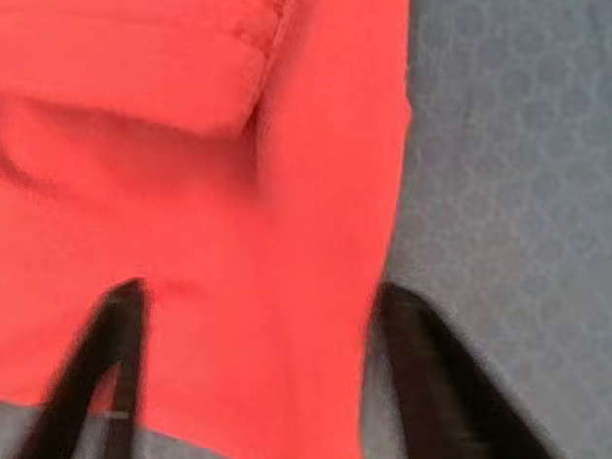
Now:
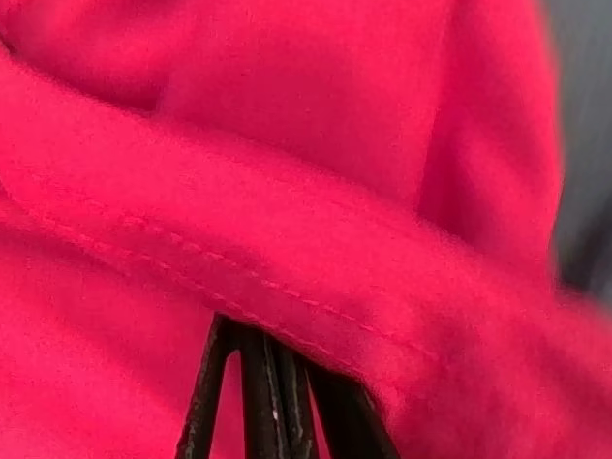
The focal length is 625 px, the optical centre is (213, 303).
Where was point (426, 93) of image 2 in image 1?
out of view
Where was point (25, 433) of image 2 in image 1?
out of view
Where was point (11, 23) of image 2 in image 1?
out of view
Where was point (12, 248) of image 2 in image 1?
out of view
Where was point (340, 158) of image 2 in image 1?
out of view
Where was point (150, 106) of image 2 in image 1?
out of view
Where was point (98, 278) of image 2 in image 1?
out of view
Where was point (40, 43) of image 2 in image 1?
out of view
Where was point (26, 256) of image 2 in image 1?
out of view
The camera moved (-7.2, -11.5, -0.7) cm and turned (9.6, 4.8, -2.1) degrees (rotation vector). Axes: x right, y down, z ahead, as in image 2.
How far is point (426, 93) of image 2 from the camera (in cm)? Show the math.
Same point in image 1: out of view, so can't triangulate
Estimated depth ≈ 11.2 cm
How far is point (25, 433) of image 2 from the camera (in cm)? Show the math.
Same point in image 1: out of view, so can't triangulate
Estimated depth ≈ 13.0 cm
